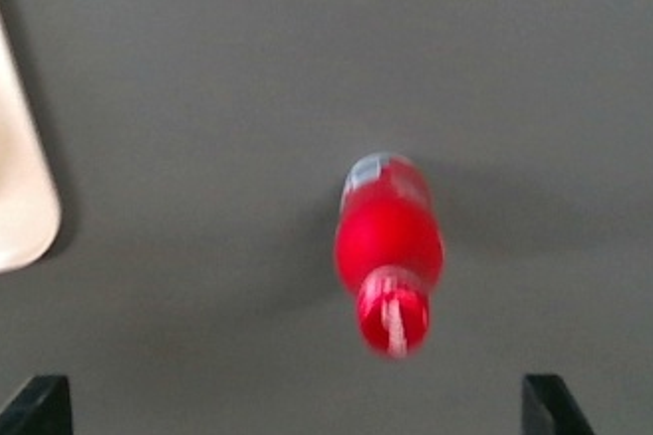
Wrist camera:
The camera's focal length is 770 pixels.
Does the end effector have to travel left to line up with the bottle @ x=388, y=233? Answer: No
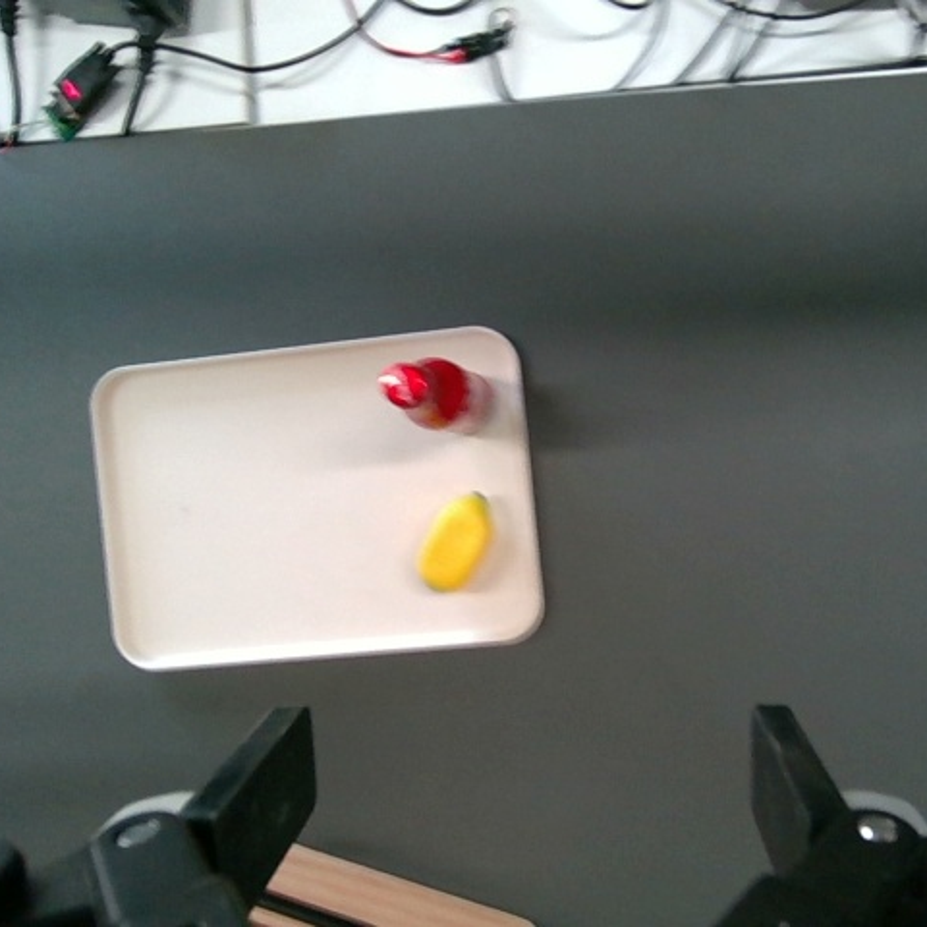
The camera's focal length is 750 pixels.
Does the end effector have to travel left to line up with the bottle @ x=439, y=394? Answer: Yes
